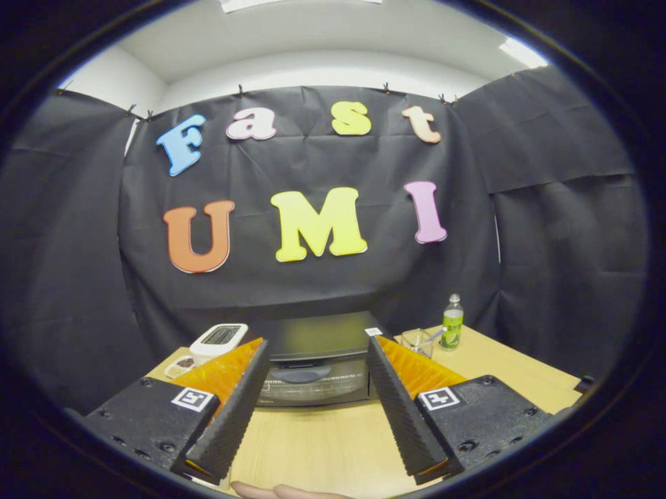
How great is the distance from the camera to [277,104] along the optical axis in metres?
0.978

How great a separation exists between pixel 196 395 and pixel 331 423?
436 mm

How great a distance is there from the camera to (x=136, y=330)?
2.102 feet

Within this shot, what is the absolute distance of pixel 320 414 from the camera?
355 millimetres

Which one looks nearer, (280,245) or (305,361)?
(305,361)

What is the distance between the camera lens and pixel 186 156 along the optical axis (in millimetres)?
848

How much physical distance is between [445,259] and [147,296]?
133.7 centimetres

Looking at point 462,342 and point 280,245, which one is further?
point 280,245

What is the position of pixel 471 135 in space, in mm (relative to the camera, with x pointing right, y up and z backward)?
(858, 808, -1026)

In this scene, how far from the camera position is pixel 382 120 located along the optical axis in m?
1.052

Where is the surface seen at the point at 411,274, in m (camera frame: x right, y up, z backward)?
(0.320, -0.116, -0.887)

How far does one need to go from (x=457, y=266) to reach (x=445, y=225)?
8.70 inches

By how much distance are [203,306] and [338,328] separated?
1.921ft

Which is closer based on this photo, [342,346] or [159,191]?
[342,346]

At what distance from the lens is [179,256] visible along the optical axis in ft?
2.527

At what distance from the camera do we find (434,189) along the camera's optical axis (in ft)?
3.142

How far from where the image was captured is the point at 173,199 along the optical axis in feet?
2.643
